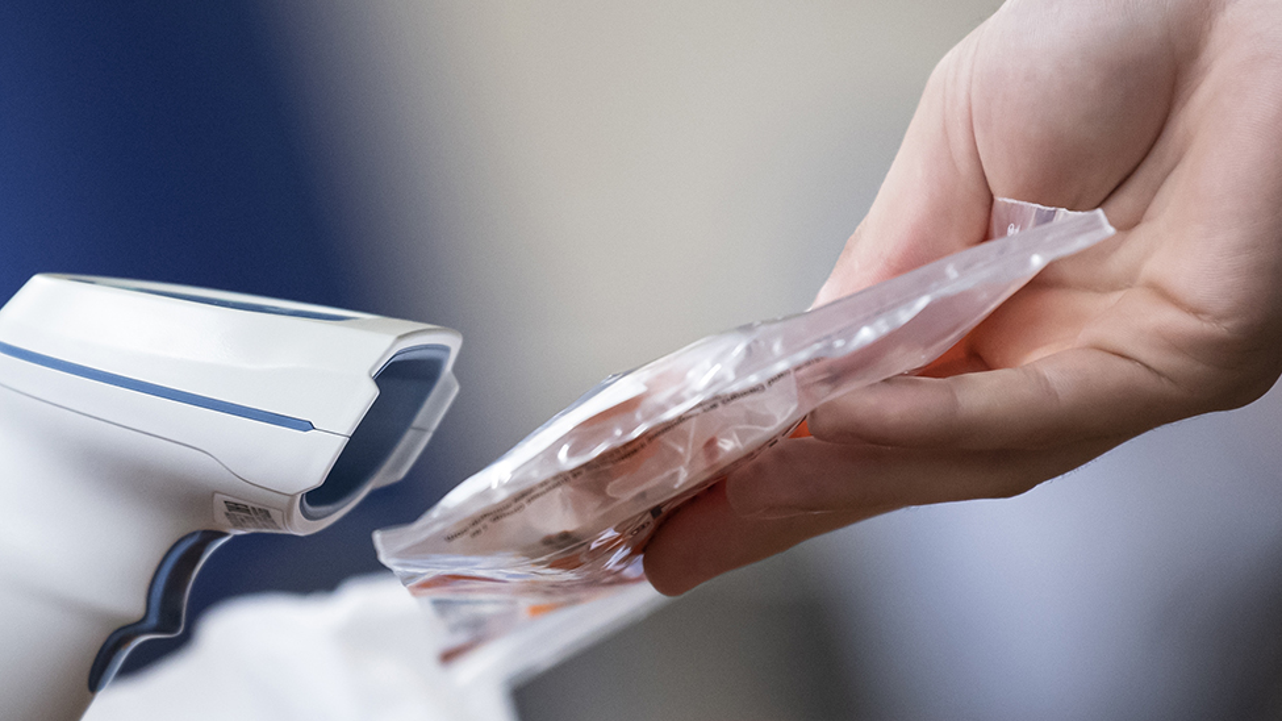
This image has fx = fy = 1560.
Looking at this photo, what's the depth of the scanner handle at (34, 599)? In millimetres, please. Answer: 323 mm.
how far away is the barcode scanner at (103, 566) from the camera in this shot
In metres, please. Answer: About 0.323 m.
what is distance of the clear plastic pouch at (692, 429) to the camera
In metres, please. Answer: It's roughly 0.301 m from the lens.
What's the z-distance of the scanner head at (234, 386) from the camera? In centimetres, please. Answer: 29.4 cm from the camera.
